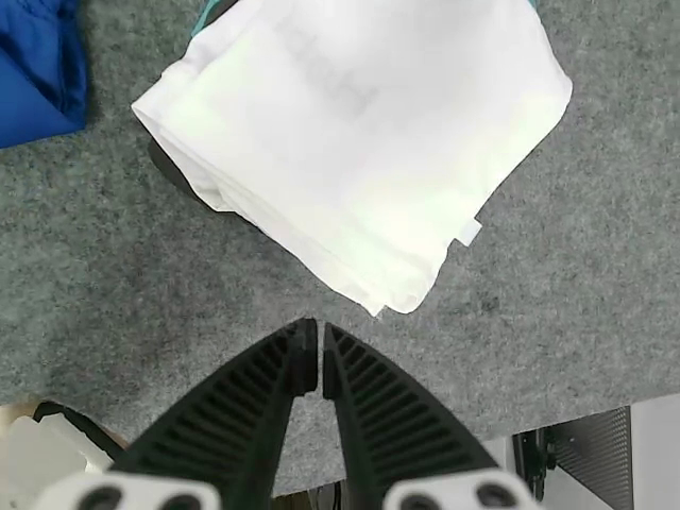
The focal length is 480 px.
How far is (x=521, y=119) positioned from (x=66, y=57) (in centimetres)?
21.2

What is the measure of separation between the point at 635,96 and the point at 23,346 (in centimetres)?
39.4

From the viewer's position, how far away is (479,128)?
0.219 meters

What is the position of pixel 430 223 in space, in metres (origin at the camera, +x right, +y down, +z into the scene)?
(0.037, -0.015, 0.223)

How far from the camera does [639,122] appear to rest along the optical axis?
12.68 inches

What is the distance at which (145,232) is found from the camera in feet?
0.827

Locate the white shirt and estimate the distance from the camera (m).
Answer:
(361,150), 0.206 m

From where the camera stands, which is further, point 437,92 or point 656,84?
point 656,84

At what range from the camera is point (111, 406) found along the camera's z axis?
0.865 ft

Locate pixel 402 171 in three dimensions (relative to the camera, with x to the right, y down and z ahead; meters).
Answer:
(0.023, -0.037, 0.213)

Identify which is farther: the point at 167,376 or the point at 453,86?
the point at 167,376

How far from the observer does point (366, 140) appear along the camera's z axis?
8.13 inches

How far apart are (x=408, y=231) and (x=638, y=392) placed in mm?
273

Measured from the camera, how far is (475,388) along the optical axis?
329 mm

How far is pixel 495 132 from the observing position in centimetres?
22.1

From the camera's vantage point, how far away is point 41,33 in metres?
0.209

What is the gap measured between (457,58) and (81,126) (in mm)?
178

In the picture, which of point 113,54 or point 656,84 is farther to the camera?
point 656,84
